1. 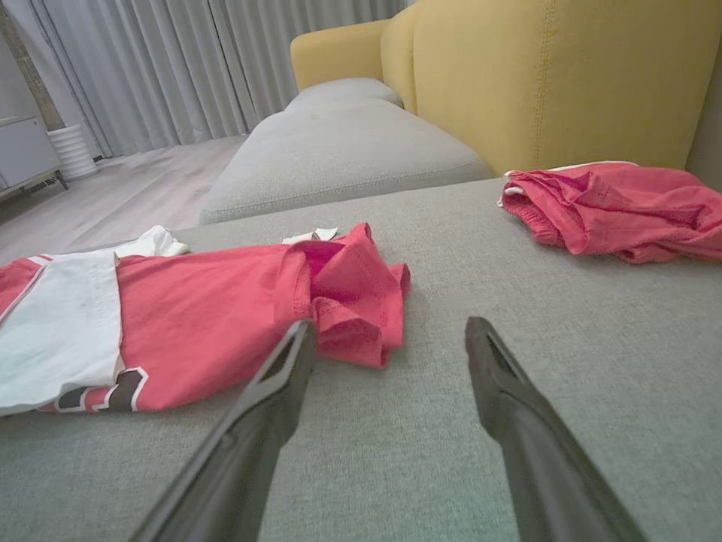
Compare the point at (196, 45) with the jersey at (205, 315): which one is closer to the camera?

The jersey at (205, 315).

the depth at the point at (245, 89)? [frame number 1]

137.2 inches.

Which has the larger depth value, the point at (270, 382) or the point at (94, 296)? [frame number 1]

The point at (94, 296).

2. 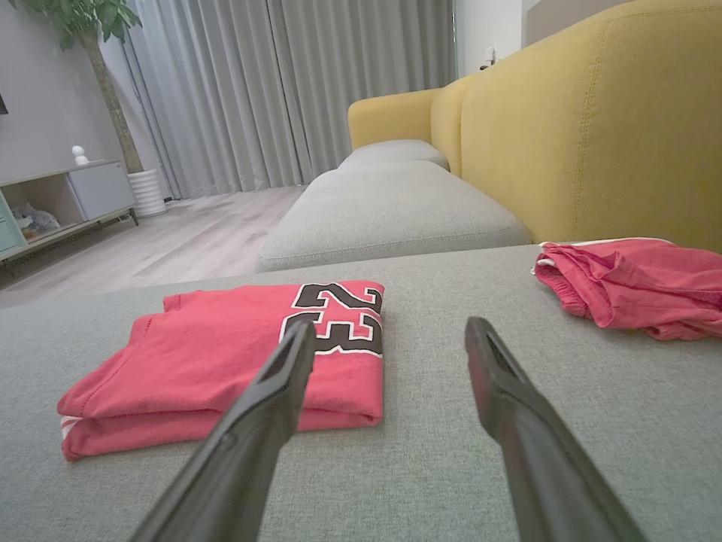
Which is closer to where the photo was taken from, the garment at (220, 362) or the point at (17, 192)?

The garment at (220, 362).

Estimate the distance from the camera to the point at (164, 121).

149.4 inches.

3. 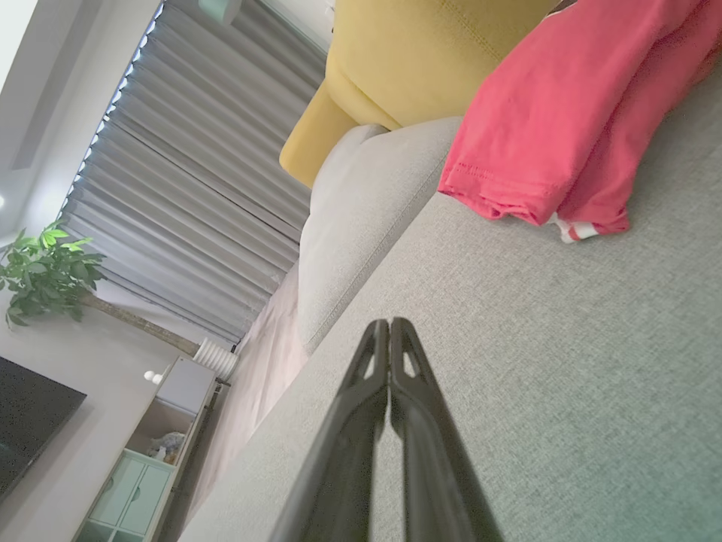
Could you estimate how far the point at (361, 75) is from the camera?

49.7 inches.

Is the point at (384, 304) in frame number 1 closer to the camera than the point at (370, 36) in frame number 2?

Yes.

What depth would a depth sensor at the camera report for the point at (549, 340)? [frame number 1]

8.1 inches.

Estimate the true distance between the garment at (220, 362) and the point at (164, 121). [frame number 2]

167.3 inches.

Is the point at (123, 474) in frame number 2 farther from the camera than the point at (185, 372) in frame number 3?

No.

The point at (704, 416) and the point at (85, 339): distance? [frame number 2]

20.6 inches.

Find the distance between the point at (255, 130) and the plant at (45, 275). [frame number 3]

81.1 inches.

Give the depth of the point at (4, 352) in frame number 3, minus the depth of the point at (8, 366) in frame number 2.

87.3 inches.

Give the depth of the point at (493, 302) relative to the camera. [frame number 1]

9.4 inches.

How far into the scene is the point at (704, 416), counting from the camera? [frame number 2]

7.7 inches.

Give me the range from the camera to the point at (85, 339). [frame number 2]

15.3 inches.

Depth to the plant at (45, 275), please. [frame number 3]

115.5 inches.

